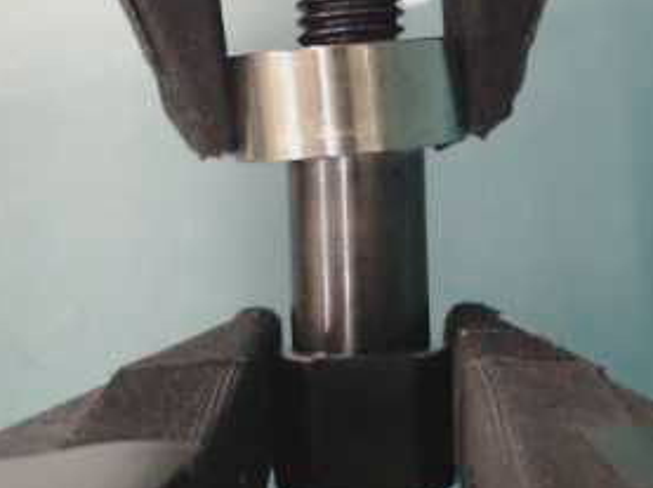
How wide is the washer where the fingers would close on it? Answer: 1.1cm
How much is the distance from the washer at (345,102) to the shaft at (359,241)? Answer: 1.4cm
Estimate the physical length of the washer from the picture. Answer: 2.2cm
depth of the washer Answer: 15.5cm
